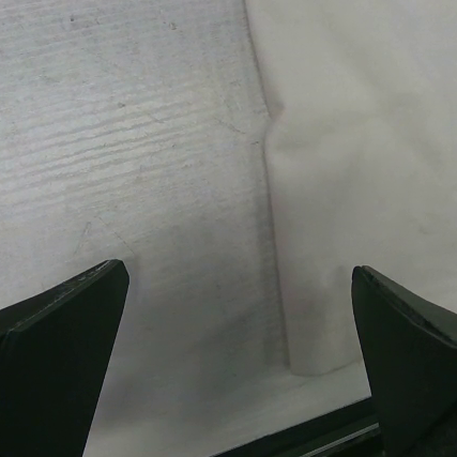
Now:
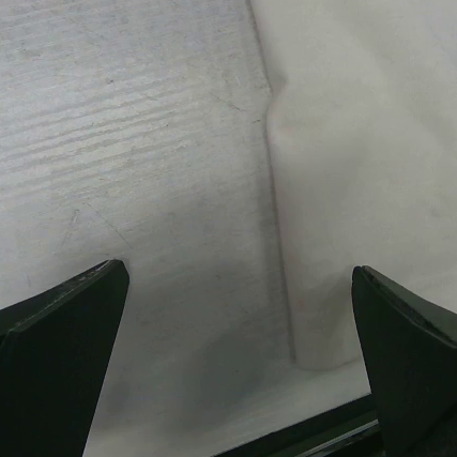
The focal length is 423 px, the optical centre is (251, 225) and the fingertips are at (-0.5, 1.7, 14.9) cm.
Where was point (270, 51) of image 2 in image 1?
[268, 79]
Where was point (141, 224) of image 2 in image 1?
[147, 236]
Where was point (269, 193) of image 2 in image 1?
[266, 209]
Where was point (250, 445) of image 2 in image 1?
[247, 447]
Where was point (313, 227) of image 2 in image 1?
[307, 241]
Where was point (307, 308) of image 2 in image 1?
[300, 316]
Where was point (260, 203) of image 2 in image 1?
[257, 219]
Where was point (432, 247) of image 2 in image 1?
[420, 262]
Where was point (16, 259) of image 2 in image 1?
[32, 267]
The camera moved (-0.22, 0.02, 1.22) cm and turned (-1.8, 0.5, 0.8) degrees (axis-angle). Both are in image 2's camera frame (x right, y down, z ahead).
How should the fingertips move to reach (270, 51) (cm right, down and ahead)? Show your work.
Same point in image 1: (268, 79)
Lens distortion: small
With the camera's turn undone = (268, 79) rotated by (1.8, -0.5, -0.8) degrees = (262, 64)
Shift in y = 64 − 51 = 13 px
Pixels from centre = 64 − 225 = -161 px
Depth = (focal length × move down − pixels from centre × move ahead) / shift = (423 × 0.02 − (-161) × 1.22) / 13 = (8.46 − (-196.42)) / 13 = 204.88 / 13 = 15.8 cm
Right of the camera = (x − centre x) × depth / focal length = (270 − 251) × 15.8 / 423 = 0.7 cm
Down from the camera = (y − centre y) × depth / focal length = (51 − 225) × 15.8 / 423 = -6.5 cm
From the fingertips = (right, down, depth) − fingertips = (0.7, -6.5, 15.8) − (-0.5, 1.7, 14.9) = (1.2, -8.2, 0.9) cm
Would the fingertips close on that exact spot? no
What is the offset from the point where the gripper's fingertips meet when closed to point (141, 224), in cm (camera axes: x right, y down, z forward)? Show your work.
Same point in image 1: (147, 236)
Lens distortion: small
With the camera's turn undone = (147, 236) rotated by (1.8, -0.5, -0.8) degrees = (143, 224)
Shift in x = 143 − 141 = 2 px, too small to triangulate
Depth by eye ≈ 15.1 cm
Right of the camera = (x − centre x) × depth / focal length = (141 − 251) × 15.1 / 423 = -3.9 cm
Down from the camera = (y − centre y) × depth / focal length = (224 − 225) × 15.1 / 423 = 0.0 cm
From the fingertips = (right, down, depth) − fingertips = (-3.9, 0.0, 15.1) − (-0.5, 1.7, 14.9) = (-3.4, -1.7, 0.2) cm
Would the fingertips close on that exact spot? maybe
